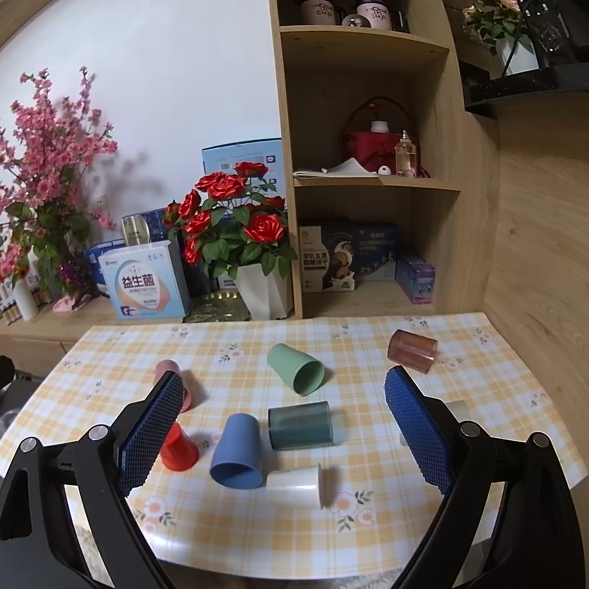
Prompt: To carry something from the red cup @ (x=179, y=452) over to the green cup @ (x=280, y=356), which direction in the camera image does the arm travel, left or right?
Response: right

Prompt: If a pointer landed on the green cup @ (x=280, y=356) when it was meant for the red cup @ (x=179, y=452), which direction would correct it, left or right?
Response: left

